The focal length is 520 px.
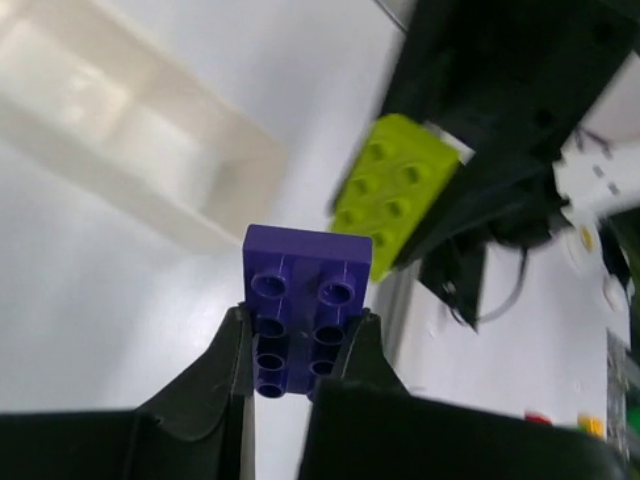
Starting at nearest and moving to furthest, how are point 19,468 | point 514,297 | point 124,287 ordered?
1. point 19,468
2. point 124,287
3. point 514,297

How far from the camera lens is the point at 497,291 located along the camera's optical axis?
0.685 m

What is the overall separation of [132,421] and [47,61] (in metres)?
0.385

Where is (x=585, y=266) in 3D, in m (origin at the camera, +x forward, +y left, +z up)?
(0.901, -0.459, -0.046)

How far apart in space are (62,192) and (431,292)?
0.394 m

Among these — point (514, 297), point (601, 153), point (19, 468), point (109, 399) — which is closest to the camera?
point (19, 468)

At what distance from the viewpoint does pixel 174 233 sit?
1.245 ft

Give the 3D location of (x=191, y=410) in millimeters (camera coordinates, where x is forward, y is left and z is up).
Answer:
(76, 19, -26)

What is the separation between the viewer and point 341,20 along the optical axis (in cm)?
60.0

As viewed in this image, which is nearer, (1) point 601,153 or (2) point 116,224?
(2) point 116,224

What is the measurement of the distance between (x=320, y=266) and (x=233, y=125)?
0.972ft

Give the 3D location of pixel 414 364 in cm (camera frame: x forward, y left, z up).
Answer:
(53.7, -9.9, -13.1)

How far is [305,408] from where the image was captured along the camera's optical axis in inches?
3.08

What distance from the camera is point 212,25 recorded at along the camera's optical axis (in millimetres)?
469

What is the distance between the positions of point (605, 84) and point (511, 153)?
37mm

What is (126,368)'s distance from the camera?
1.127ft

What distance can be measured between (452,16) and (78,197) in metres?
0.268

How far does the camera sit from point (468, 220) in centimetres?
23.2

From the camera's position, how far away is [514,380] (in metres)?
0.666

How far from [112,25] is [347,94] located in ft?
0.947

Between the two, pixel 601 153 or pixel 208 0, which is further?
pixel 601 153

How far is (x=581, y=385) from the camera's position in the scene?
79.4 centimetres

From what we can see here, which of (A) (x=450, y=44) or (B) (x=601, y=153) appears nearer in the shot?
(A) (x=450, y=44)
